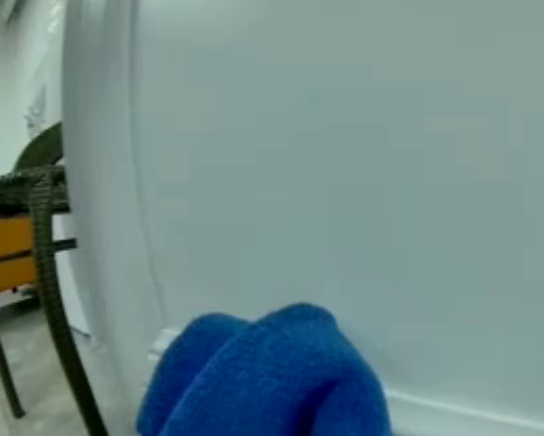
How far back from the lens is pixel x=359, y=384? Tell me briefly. Roughly 3.0 inches.
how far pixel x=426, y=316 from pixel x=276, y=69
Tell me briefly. 3.7 inches
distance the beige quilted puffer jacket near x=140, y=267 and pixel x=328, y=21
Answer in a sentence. I can't tell, because I don't see any beige quilted puffer jacket.
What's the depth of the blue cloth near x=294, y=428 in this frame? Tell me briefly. Approximately 3.1 inches.
